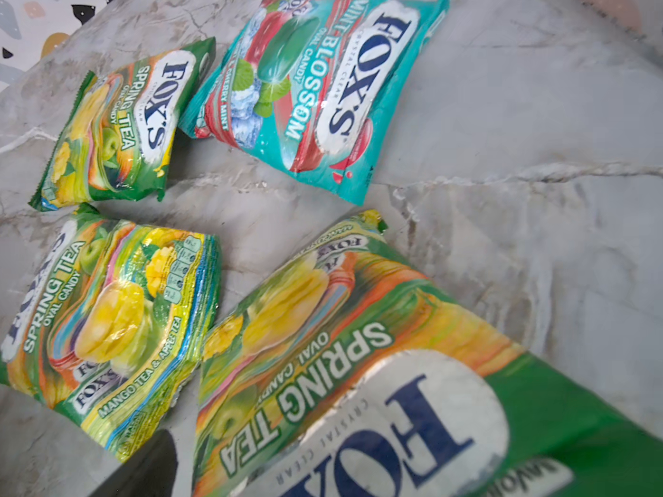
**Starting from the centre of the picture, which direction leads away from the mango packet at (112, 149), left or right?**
right

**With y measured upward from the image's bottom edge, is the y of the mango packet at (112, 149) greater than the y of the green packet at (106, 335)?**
yes

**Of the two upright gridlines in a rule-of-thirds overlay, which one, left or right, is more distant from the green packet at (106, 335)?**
right

